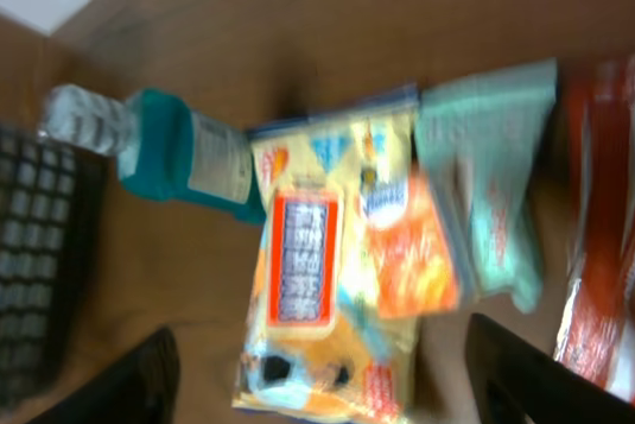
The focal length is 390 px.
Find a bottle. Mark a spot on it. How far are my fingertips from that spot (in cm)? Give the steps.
Where the fingertips would meet: pixel (311, 353), depth ≈ 9.5 cm
Bottle: pixel (182, 153), depth ≈ 25.6 cm
Forward = object depth − fingertip depth = 25.6 − 9.5 = 16.1 cm
Right of the fingertips ≈ -8.7 cm
Down from the fingertips ≈ -7.4 cm
Distance = √(forward² + right² + down²) = √(16.1² + (-8.7)² + (-7.4)²) = 19.7 cm
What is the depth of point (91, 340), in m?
0.480
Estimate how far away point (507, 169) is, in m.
0.205
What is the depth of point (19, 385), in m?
0.465
